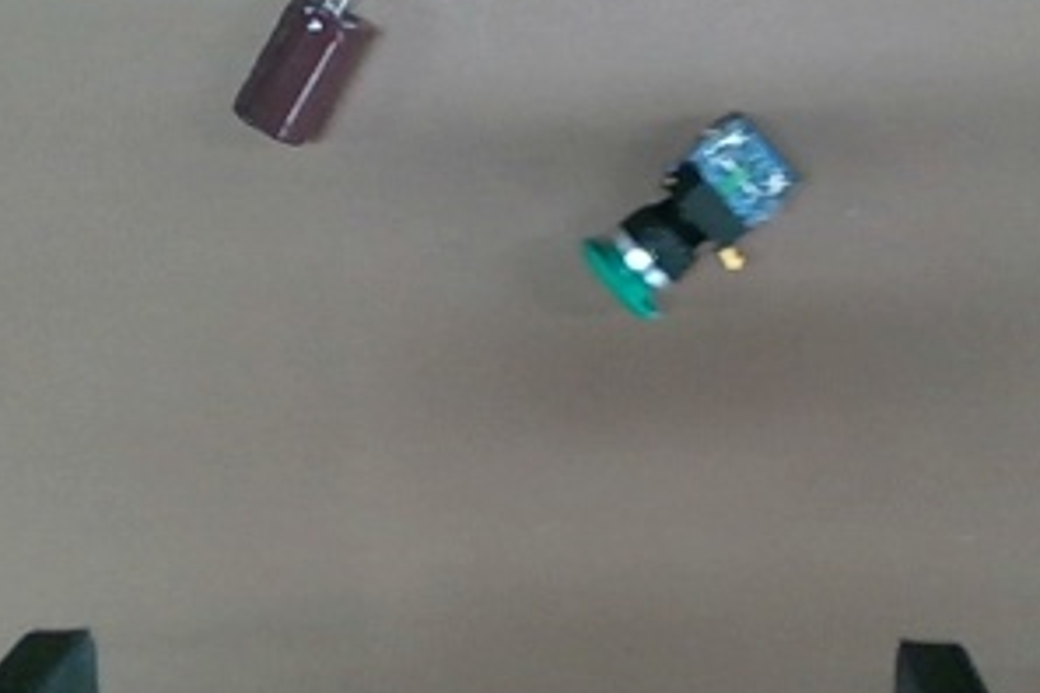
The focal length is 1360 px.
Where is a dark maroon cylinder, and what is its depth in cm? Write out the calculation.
Location: (320, 40)
Edges: (268, 46), (345, 87)
Size in the image = √((345 − 268)² + (87 − 46)²) = 87 px
True size ≈ 3.1 cm
Distance = focal length × true size / size in the image = 1360 × 3.1 / 87 = 48.5 cm
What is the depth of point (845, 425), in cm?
52.1
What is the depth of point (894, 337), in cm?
51.5
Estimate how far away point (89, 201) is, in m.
0.524
